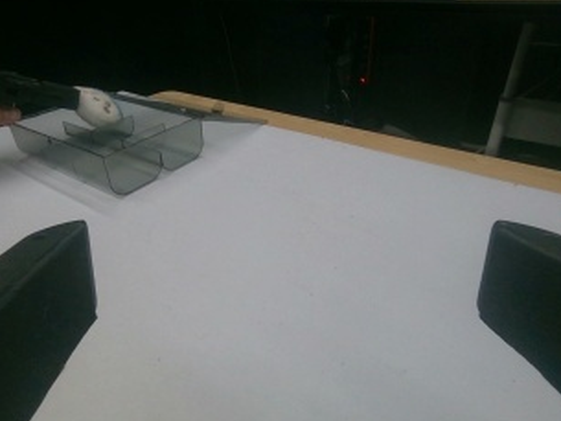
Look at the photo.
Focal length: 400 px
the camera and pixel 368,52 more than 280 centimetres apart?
no
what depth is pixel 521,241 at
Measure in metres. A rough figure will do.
I'd say 0.09 metres.
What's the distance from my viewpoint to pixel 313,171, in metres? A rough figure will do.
I'd say 0.41 metres.
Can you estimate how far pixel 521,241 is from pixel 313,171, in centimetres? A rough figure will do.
Just about 32 centimetres.
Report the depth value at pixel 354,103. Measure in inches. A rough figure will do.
Somewhere near 86 inches.
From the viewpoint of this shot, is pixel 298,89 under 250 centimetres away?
yes
